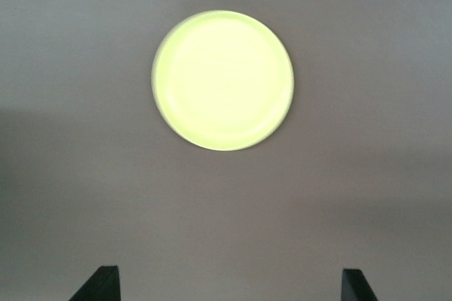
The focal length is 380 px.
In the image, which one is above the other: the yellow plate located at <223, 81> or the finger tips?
The yellow plate located at <223, 81>.
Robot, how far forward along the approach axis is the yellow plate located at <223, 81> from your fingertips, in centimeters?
36.5 cm.
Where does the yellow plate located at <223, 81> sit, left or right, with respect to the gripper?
Left.
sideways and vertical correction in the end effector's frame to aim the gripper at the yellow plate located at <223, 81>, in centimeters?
Left: 3.5 cm and up: 9.9 cm.
